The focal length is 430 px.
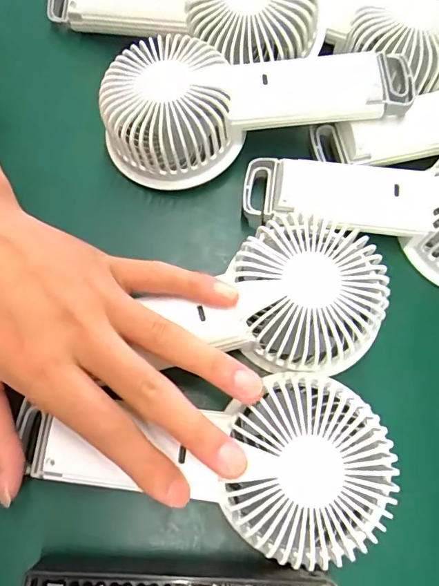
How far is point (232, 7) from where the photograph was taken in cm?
25.7

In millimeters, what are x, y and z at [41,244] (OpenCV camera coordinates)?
(-87, -24, 211)

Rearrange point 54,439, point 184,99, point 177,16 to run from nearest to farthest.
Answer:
point 54,439, point 184,99, point 177,16

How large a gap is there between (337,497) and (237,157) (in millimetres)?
199

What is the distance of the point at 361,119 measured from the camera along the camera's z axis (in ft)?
0.843

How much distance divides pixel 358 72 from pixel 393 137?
4.6cm

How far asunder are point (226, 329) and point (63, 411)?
0.085 meters

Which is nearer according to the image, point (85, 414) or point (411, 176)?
point (85, 414)

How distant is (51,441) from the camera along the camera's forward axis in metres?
0.203

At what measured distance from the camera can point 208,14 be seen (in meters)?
0.264

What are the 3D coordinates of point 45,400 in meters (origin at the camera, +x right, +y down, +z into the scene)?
(-0.073, 0.045, 0.180)

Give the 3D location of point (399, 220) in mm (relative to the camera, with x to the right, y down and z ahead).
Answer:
(102, -41, 244)

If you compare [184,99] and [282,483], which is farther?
[184,99]

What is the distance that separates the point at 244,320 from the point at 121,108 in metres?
0.138

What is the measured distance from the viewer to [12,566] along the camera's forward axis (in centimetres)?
21.8

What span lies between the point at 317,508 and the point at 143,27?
0.974 ft

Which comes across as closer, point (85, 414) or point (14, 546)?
point (85, 414)

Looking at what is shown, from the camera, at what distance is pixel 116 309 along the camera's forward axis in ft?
0.664

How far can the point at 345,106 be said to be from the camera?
0.247 meters

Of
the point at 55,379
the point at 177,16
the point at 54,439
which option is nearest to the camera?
the point at 55,379

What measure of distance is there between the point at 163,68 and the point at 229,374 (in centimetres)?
17.5

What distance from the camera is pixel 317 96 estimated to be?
0.800 ft

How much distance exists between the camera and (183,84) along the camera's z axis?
0.785 feet
